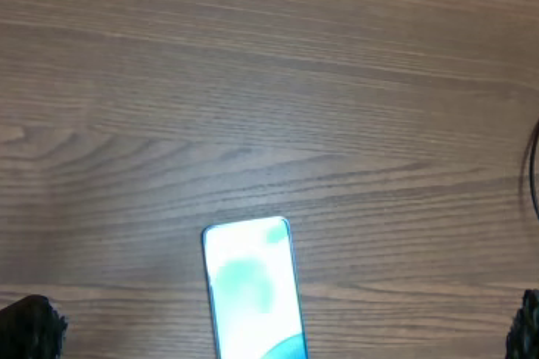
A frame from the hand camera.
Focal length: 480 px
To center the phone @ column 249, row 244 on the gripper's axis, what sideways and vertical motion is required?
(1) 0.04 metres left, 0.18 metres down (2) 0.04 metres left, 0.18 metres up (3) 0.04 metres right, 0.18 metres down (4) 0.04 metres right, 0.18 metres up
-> (1)
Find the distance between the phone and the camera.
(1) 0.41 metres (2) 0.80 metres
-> (1)
